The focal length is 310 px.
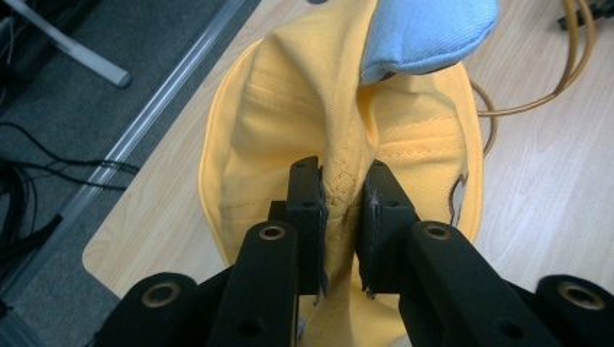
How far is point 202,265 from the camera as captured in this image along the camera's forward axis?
1.367ft

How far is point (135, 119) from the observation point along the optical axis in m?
1.267

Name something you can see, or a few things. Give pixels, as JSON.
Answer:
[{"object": "blue ear", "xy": [423, 32]}]

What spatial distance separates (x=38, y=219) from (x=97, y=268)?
1.070 m

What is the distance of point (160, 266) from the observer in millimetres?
426

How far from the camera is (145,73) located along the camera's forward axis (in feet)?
4.371

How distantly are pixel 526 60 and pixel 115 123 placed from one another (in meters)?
1.383

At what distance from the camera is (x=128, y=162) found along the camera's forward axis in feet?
3.977

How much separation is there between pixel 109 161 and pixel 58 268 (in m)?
0.423

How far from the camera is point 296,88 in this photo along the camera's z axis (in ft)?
0.403

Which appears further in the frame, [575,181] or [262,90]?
[575,181]

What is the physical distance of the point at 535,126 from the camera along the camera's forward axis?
1.298ft

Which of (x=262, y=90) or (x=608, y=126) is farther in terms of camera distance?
(x=608, y=126)

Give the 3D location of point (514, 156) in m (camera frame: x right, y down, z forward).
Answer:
(0.261, -0.020, 0.388)

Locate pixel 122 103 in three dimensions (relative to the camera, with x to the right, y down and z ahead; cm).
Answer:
(-76.7, -29.2, 130.4)

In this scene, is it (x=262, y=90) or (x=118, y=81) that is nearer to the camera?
(x=262, y=90)

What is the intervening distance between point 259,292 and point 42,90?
183.9cm

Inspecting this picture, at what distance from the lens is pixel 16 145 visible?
4.418ft
